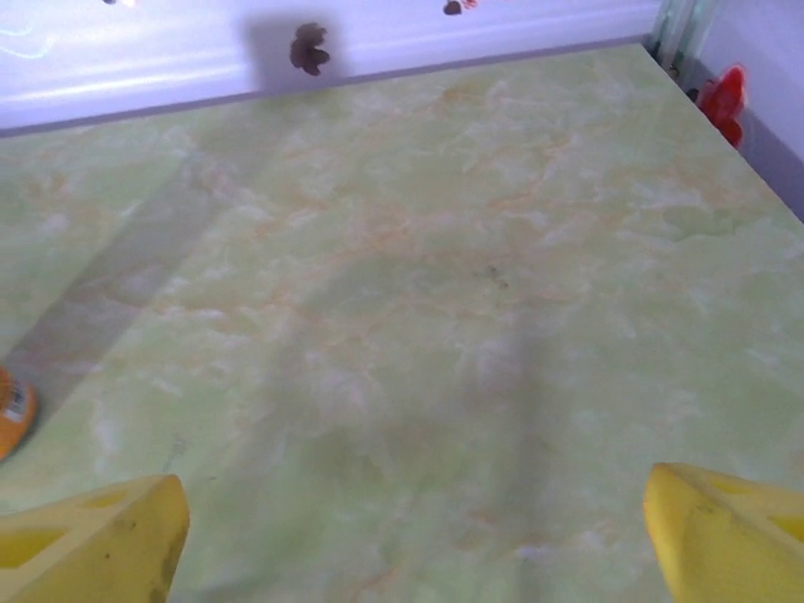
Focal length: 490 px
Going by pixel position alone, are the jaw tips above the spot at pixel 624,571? Yes
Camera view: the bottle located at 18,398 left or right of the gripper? Left
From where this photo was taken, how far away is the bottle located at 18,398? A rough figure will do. Roughly 23 centimeters
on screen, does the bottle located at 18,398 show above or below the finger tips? Above
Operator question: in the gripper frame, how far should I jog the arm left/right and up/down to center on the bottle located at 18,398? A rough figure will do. Left by 19 centimeters, down by 7 centimeters
